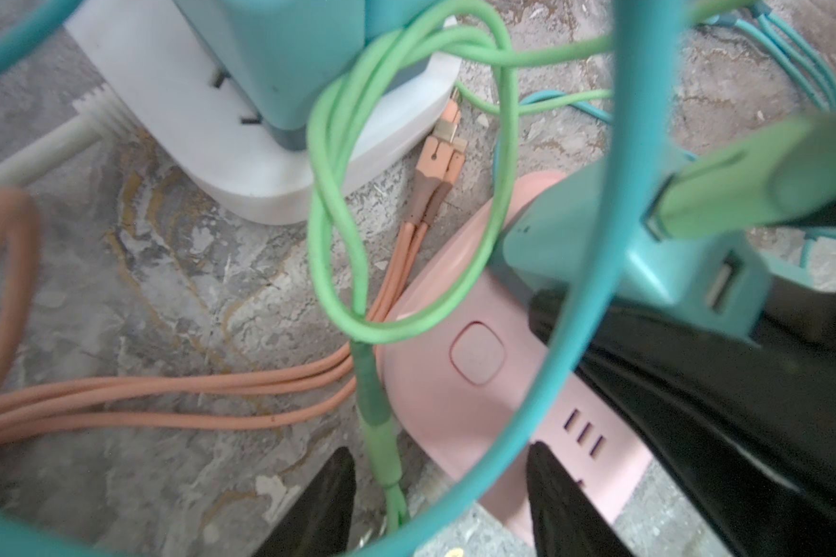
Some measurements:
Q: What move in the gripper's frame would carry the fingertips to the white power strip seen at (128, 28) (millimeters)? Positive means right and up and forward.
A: [-76, 104, 37]
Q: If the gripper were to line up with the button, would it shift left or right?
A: right
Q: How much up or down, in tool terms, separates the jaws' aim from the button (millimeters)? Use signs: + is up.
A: 26
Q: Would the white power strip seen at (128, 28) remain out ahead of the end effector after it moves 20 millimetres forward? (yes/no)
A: yes
